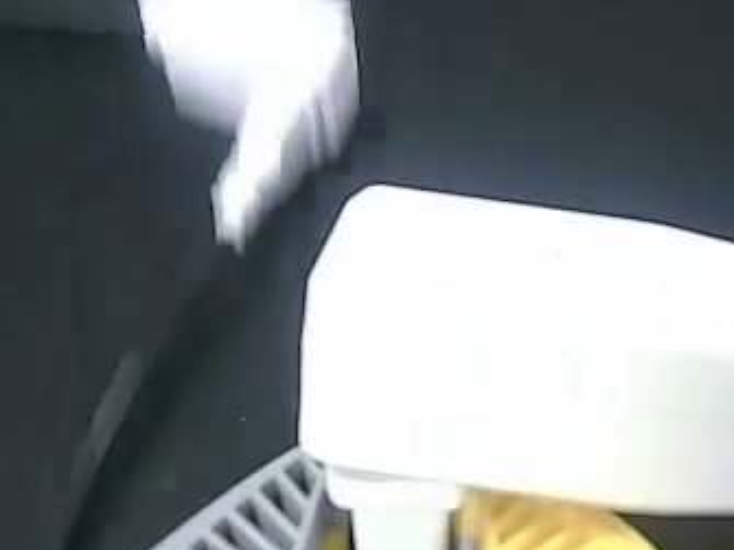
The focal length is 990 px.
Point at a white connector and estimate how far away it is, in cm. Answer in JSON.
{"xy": [248, 40], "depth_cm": 26.5}
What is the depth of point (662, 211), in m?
0.284
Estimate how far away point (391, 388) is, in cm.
10.0
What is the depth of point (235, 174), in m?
0.256
